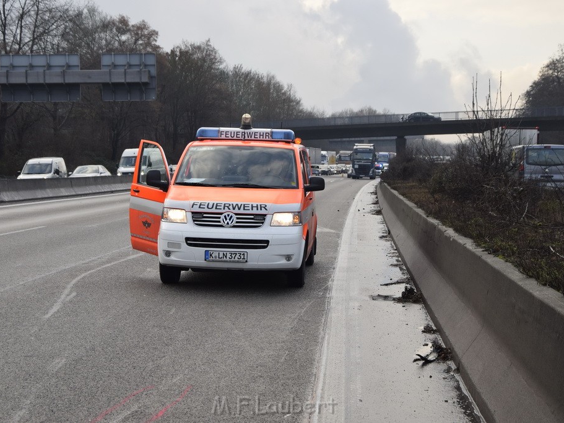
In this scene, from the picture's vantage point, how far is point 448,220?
10536mm

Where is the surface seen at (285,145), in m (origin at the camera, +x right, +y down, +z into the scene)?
(0.05, -0.95, 10.52)

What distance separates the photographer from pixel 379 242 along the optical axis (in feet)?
50.0

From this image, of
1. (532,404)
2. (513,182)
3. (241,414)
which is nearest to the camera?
(532,404)

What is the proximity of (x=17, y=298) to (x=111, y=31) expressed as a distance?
74959 mm

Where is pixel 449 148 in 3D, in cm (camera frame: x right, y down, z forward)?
(465, -173, 2040)

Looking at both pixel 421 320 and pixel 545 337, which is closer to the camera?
pixel 545 337

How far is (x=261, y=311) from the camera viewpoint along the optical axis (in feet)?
25.9

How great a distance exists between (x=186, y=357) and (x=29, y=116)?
203 ft

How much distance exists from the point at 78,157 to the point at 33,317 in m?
62.2

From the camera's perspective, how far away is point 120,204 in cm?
2644

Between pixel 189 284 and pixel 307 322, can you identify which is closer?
pixel 307 322

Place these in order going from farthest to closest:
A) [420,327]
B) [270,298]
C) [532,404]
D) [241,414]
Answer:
[270,298] → [420,327] → [241,414] → [532,404]

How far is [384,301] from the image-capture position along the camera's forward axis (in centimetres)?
856

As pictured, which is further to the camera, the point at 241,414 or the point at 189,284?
the point at 189,284

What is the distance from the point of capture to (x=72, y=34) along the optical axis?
71.5m

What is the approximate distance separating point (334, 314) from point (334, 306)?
0.45m

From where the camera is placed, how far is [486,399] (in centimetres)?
454

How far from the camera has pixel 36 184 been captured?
29.9 metres

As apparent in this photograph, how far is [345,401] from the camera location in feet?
16.1

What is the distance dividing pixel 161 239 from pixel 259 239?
1.19 meters

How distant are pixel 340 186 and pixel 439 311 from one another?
47.2 metres

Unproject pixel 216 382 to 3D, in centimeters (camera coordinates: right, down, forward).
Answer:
(-47, 122, 525)
